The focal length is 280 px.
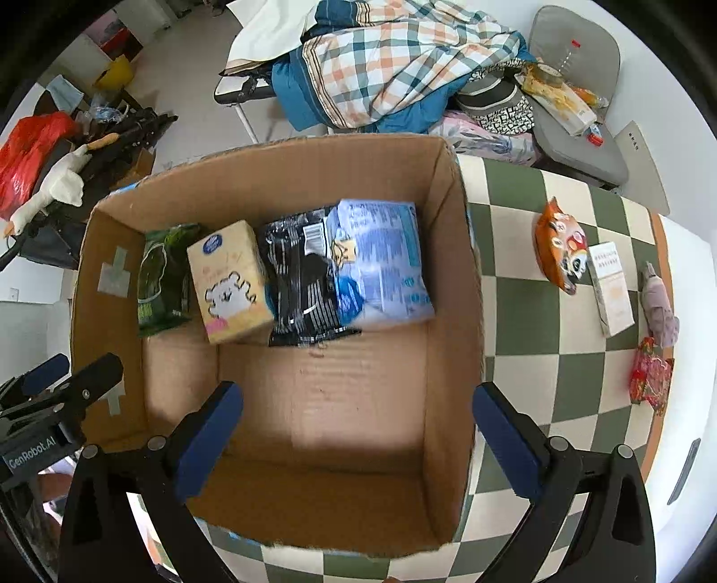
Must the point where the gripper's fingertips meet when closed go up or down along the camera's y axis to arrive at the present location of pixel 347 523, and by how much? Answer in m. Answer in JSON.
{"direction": "down", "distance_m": 0.111}

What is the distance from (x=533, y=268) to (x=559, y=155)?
0.644 m

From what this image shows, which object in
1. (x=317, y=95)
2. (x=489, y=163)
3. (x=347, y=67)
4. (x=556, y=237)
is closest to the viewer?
(x=556, y=237)

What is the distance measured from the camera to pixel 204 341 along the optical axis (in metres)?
0.250

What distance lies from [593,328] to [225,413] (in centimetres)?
34.1

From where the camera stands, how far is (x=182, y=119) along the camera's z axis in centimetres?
117.2

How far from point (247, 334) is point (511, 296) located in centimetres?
24.5

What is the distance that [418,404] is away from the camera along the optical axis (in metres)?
0.226

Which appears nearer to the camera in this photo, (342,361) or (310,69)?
(342,361)

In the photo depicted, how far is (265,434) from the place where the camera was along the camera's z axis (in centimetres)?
23.4

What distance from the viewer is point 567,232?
19.4cm

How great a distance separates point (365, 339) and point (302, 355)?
5.8 cm

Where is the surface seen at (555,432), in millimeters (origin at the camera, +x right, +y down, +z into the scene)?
(216, 139, 217)

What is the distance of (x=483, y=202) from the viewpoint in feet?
0.809

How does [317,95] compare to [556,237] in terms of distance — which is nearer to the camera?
[556,237]

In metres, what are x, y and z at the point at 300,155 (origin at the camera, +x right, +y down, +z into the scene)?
(-0.037, -0.098, 0.162)

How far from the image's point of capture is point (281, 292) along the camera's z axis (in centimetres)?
22.3

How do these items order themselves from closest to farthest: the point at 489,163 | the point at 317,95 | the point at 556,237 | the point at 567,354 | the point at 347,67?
the point at 556,237 → the point at 567,354 → the point at 489,163 → the point at 347,67 → the point at 317,95

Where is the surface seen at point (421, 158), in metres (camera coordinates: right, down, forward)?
(0.044, -0.097, 0.163)

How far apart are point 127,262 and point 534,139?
0.991 metres

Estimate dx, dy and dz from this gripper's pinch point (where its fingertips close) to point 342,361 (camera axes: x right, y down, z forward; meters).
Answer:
(-0.013, 0.013, 0.107)

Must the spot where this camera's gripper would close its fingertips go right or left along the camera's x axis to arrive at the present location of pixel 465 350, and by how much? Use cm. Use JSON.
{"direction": "right", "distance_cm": 6.0}

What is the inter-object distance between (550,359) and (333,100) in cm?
79.1

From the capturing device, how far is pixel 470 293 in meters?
0.137

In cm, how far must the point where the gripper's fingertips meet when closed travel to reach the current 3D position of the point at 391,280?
8.5

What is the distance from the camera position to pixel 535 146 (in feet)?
2.014

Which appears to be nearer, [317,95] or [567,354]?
[567,354]
